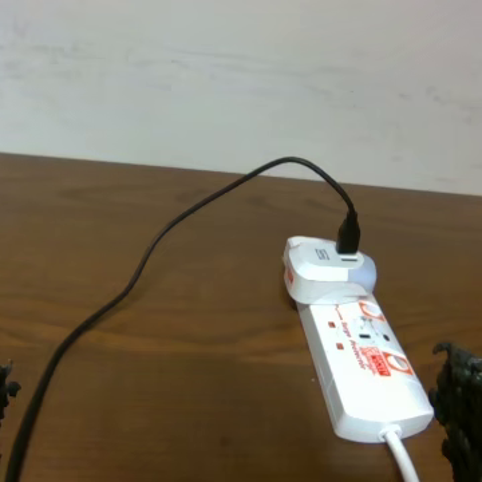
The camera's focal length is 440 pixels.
In the image, does the white adapter at (322, 261) appear up or down from the socket at (362, 362)?
up
The gripper should back off from the socket at (362, 362); which way should it move sideways?
left
To line the gripper up with the white adapter at (322, 261) along the image's horizontal axis, should it move left or right?
right
